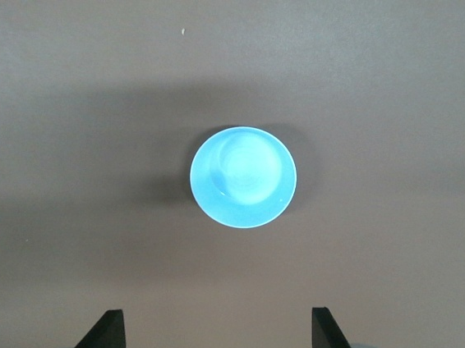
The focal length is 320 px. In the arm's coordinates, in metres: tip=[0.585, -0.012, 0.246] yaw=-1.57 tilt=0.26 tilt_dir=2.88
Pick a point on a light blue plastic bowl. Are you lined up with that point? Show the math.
Light blue plastic bowl: at (243, 176)
Spot straight below the gripper: (241, 175)
Offset right in the image ≈ 0.002 m
Offset up in the image ≈ -0.001 m
Image right, in the arm's axes = (cos(yaw), sin(yaw)) = (cos(-1.57), sin(-1.57)) = (0.001, -1.000)
Image up, in the arm's axes = (-sin(yaw), cos(yaw)) = (1.000, 0.001)
Move = offset right · image right + offset up · image up = 0.002 · (0.001, -1.000) + (-0.001) · (1.000, 0.001) = (-0.001, -0.002) m
Goal = tip + move = (0.585, -0.012) + (-0.001, -0.002) = (0.584, -0.014) m
Distance to move = √((-0.001)² + (-0.002)²) = 0.002 m
Lined up (within 0.02 m)? 0.002 < 0.02, so yes
